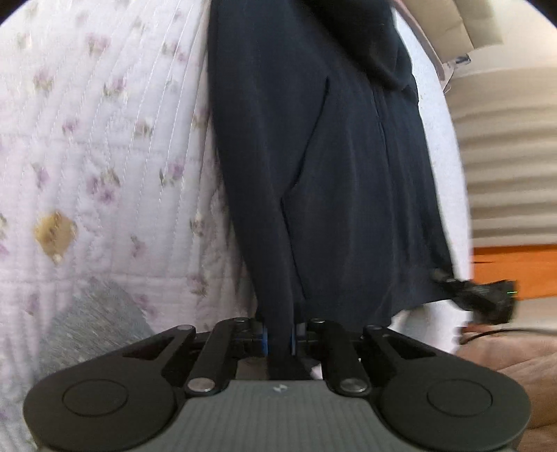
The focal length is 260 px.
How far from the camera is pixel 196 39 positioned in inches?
5.51

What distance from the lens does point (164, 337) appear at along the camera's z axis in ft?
0.27

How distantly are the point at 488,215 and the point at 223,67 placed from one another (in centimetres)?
189.1

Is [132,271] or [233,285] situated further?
[233,285]

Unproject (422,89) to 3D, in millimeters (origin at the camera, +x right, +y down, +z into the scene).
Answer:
(478, -491, 636)

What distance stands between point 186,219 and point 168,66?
10.3cm

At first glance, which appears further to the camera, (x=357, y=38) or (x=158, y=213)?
(x=357, y=38)

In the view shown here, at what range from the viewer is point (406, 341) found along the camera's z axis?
7.9 cm

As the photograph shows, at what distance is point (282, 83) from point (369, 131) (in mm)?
138

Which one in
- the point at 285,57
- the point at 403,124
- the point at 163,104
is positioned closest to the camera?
the point at 163,104

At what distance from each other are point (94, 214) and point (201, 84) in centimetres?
10.9

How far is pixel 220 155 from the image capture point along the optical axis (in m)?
0.15

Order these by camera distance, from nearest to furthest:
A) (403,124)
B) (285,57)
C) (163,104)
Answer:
(163,104), (285,57), (403,124)

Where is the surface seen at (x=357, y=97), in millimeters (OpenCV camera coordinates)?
(97, -171, 264)

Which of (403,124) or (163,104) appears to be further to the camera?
(403,124)

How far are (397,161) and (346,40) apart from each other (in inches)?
7.23

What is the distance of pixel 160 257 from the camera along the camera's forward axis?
5.27 inches

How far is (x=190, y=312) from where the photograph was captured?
0.477ft

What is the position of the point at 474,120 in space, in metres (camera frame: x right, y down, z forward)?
(1.482, -0.894, 1.343)

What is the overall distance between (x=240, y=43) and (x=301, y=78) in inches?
2.87

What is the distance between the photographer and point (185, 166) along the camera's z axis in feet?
0.47

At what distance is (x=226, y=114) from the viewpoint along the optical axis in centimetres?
14.7

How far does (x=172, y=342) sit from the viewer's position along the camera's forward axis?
0.257ft
